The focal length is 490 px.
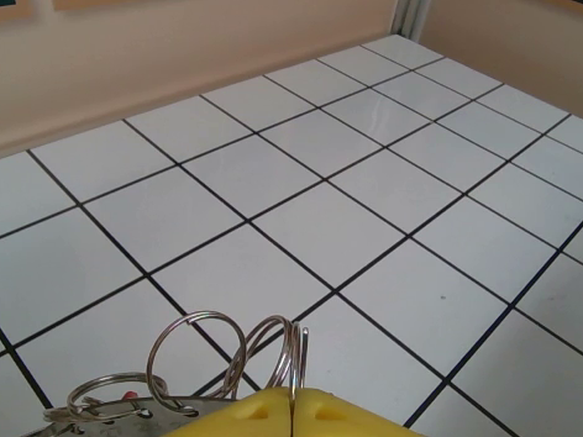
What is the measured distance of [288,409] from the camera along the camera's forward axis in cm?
8.0

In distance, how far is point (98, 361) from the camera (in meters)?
0.302

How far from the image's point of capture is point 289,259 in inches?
15.35

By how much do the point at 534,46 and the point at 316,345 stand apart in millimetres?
638

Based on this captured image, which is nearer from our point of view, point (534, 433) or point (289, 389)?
point (289, 389)

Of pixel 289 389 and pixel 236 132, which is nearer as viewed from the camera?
pixel 289 389

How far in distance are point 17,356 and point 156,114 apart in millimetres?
305

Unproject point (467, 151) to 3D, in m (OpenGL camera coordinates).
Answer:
(0.198, 0.076, -0.554)

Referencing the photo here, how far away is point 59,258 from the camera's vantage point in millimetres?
360

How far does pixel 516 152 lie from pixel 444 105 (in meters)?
0.115

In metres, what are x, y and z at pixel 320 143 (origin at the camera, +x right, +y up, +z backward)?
(0.031, 0.080, -0.526)

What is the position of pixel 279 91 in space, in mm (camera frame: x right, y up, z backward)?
(-14, 155, -603)

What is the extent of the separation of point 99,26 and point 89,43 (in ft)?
0.064

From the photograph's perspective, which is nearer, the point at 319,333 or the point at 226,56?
the point at 319,333

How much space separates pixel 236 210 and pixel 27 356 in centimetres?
19.8

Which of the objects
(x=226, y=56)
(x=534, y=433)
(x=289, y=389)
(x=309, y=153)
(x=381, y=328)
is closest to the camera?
(x=289, y=389)

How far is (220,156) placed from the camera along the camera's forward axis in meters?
0.485

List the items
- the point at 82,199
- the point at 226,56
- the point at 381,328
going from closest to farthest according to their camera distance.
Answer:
the point at 381,328 < the point at 82,199 < the point at 226,56

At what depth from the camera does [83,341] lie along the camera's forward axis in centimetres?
31.1

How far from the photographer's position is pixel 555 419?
31.3 cm

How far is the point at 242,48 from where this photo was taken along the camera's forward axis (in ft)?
2.092

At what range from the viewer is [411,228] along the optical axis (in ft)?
1.442

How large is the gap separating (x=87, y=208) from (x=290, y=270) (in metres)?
0.179
